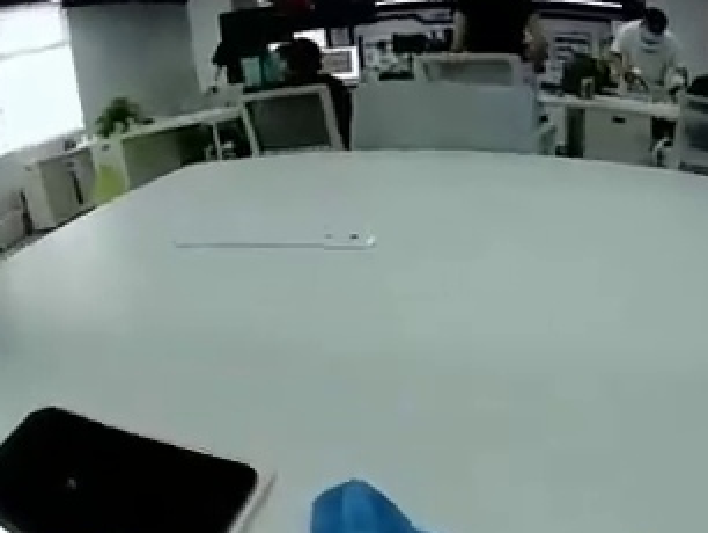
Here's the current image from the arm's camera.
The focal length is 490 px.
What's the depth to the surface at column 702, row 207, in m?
0.689 m
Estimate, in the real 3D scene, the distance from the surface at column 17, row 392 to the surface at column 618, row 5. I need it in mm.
6266 mm
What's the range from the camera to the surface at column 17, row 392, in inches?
14.3 in
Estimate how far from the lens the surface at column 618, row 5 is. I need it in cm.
450.6 cm
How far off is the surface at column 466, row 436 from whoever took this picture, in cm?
27.8 cm
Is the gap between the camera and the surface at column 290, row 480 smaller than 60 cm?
yes
